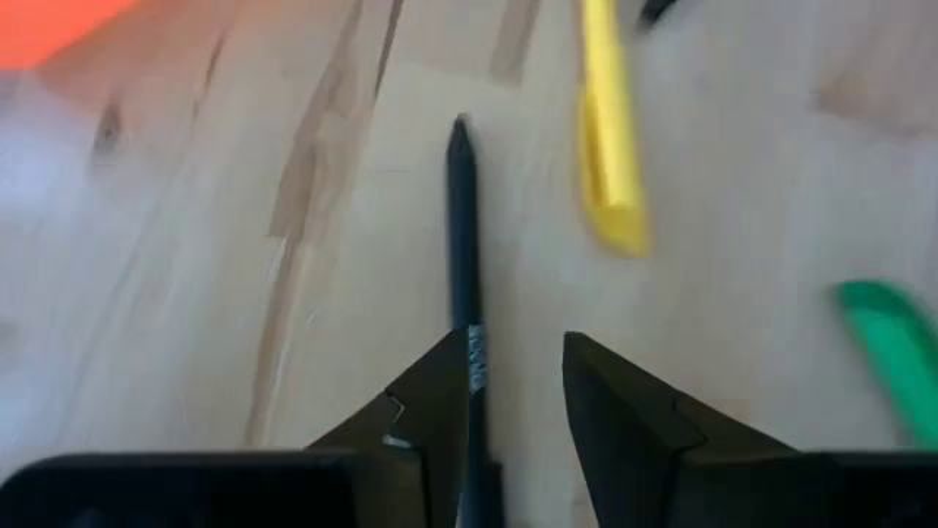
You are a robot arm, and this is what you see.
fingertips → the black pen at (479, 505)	0.06 m.
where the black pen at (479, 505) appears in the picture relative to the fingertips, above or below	Below.
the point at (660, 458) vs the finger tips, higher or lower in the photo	Lower.
